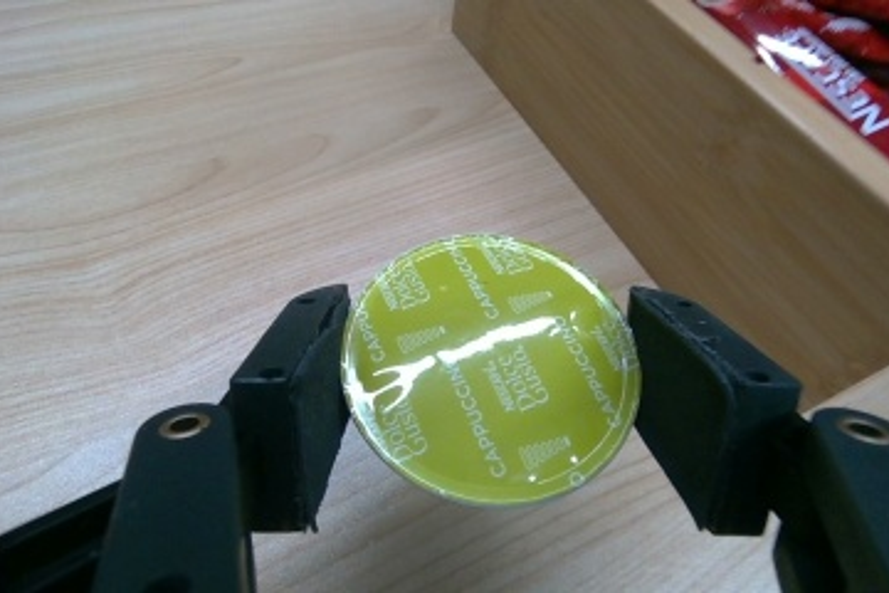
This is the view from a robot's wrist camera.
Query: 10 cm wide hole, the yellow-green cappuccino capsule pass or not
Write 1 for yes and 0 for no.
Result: 1
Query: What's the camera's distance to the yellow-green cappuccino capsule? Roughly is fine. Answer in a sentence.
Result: The yellow-green cappuccino capsule sits 8 cm from the camera.
